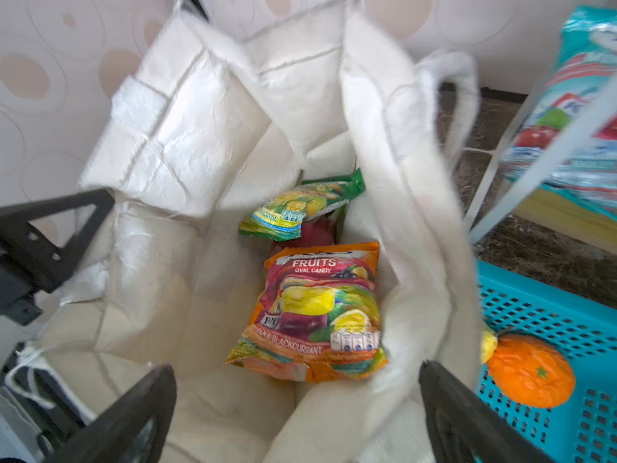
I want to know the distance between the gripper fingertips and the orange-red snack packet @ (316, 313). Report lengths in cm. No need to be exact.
12
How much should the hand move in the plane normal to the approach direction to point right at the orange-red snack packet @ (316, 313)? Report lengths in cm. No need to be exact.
right 2, down 7
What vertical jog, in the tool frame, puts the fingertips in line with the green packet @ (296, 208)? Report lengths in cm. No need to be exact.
down 3
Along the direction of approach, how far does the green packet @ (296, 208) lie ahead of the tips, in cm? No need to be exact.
22
